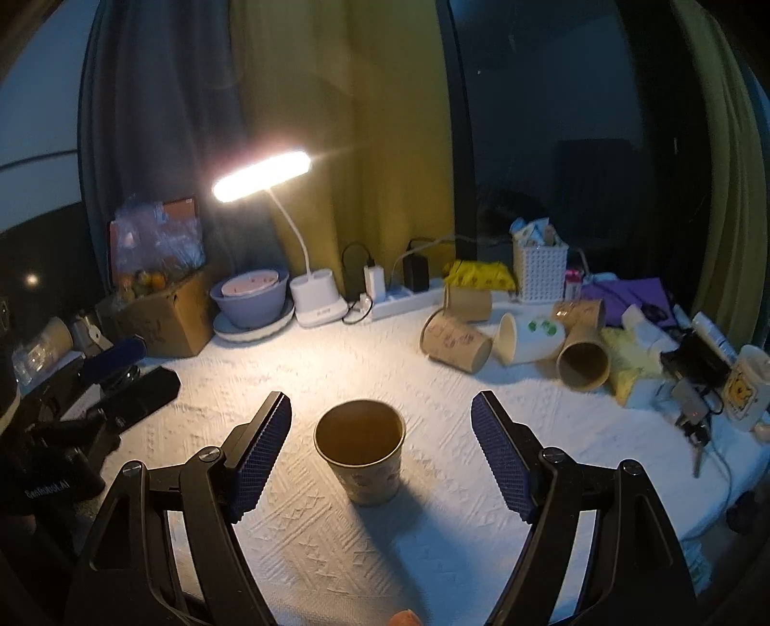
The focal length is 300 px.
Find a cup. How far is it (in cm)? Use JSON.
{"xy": [447, 340], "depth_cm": 38.0}
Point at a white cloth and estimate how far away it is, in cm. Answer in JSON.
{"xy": [437, 553], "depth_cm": 18.2}
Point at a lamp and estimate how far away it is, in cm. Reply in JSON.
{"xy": [319, 303], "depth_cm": 58.5}
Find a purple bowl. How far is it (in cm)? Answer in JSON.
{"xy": [258, 309], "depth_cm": 51.5}
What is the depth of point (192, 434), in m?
0.31
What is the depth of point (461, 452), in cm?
27.5
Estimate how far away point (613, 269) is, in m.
0.76
